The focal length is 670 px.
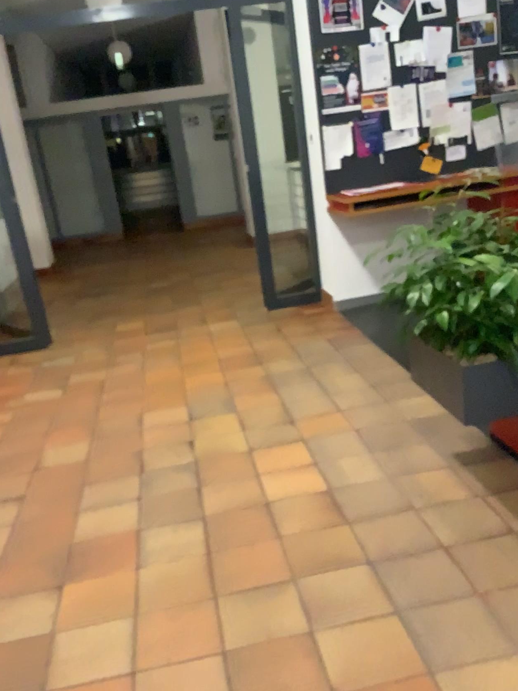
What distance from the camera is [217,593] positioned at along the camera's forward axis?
6.88 ft

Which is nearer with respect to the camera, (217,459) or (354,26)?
(217,459)

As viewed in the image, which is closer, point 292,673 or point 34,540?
point 292,673

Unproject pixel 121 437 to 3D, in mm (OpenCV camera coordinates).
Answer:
(-703, 470, 3400)

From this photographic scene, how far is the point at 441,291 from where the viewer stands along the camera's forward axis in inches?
87.6

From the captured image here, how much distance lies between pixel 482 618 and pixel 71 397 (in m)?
2.90

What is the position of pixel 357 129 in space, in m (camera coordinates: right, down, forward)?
(0.72, -1.58, 4.90)

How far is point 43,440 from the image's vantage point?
350 centimetres

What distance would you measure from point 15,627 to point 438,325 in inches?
65.3

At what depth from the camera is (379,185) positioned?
15.8ft

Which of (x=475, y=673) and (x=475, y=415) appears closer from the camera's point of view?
(x=475, y=673)

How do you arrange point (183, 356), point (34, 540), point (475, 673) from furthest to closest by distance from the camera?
point (183, 356) > point (34, 540) > point (475, 673)

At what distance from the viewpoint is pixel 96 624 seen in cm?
203

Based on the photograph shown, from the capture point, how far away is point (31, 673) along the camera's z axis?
1.86 metres

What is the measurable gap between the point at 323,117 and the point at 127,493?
3215mm

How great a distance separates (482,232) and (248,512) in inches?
54.8

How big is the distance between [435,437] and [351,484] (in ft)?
1.71

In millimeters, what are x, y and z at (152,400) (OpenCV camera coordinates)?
(-617, 317, 3862)

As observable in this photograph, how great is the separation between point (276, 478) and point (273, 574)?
66 centimetres

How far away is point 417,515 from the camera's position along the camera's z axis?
2.37 metres

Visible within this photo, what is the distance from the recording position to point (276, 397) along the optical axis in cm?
366

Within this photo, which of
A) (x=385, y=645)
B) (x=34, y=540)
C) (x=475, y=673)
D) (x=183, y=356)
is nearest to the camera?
(x=475, y=673)

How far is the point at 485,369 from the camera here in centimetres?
223
